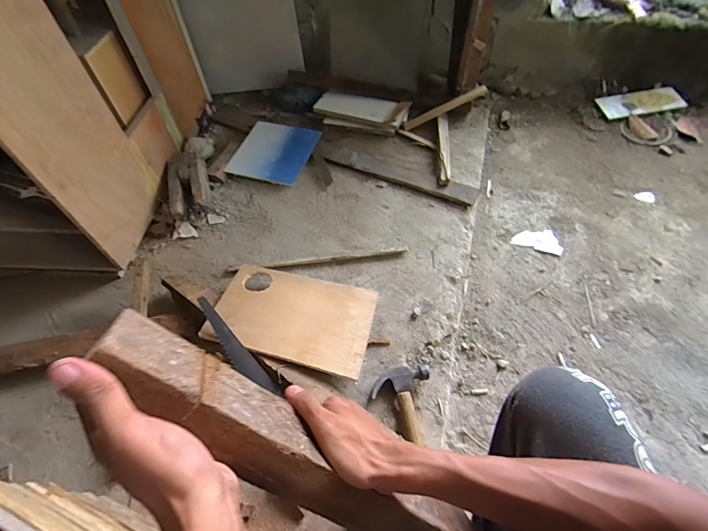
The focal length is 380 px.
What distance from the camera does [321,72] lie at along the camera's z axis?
4.223ft

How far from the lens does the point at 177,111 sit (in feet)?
3.760

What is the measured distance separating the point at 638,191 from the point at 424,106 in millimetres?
689

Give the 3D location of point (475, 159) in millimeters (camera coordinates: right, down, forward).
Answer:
(369, -321, 1148)

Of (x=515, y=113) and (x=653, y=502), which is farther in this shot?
(x=515, y=113)

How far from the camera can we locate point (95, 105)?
0.807m

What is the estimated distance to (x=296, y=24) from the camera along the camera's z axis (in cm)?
122.0

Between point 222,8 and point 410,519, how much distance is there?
1.409 meters

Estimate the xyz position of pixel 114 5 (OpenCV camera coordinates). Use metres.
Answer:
(-0.544, -0.591, 0.860)

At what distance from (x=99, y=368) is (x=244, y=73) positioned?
1.332 meters

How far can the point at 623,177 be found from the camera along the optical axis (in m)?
1.142

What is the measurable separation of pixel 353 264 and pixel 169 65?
0.812m

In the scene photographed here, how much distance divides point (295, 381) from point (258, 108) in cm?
99.8

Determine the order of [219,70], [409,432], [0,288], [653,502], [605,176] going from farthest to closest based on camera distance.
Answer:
1. [219,70]
2. [605,176]
3. [0,288]
4. [409,432]
5. [653,502]

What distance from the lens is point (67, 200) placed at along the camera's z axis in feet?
2.486

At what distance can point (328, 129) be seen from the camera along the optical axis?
122.2cm

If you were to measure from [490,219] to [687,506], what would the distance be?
860 mm

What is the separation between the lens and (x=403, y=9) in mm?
1230

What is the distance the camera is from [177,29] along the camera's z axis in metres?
1.115

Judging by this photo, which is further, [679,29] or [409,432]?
[679,29]

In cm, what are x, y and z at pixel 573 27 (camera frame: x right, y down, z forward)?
(71.0, -76.7, 122.1)

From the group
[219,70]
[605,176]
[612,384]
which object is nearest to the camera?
[612,384]

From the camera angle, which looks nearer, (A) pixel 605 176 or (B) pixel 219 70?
(A) pixel 605 176
